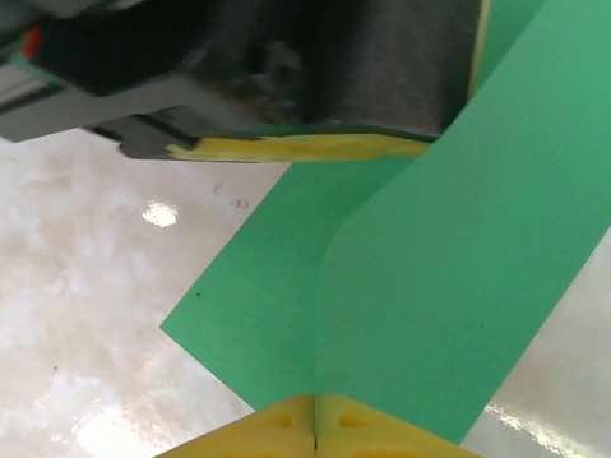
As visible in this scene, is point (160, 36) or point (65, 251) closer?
point (160, 36)

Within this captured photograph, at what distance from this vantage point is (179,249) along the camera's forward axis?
0.169m

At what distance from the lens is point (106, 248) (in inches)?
6.75

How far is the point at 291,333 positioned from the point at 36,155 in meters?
0.112

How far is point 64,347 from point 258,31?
0.140 m

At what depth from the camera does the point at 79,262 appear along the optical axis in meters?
0.171

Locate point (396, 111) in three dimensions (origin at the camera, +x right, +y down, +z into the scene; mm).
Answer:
(14, -18, 78)

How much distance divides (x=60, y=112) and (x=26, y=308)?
118mm

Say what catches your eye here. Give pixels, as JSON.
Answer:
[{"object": "sheet", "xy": [468, 212]}]

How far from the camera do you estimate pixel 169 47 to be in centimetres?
6.1

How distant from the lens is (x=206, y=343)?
0.531ft

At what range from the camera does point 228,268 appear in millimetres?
166

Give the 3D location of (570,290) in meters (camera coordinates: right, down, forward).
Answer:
(0.085, 0.020, 0.157)

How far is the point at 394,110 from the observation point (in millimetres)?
78

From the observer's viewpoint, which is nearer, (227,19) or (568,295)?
(227,19)

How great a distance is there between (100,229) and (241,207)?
0.162 ft

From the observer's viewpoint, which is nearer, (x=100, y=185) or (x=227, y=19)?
(x=227, y=19)

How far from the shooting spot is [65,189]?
17.7 centimetres
